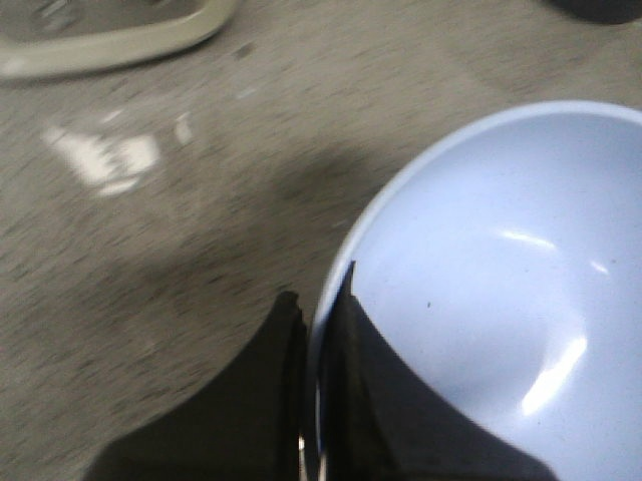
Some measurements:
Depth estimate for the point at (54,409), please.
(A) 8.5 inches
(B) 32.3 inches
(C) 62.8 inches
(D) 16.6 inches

(A) 8.5 inches

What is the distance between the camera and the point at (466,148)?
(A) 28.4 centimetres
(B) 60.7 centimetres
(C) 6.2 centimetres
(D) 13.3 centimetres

(D) 13.3 centimetres

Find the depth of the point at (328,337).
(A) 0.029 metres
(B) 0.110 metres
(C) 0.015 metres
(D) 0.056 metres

(B) 0.110 metres

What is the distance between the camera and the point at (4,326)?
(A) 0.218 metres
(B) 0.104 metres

(A) 0.218 metres

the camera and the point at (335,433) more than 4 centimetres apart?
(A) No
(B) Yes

(B) Yes

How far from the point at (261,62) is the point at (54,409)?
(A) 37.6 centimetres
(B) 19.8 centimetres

(B) 19.8 centimetres

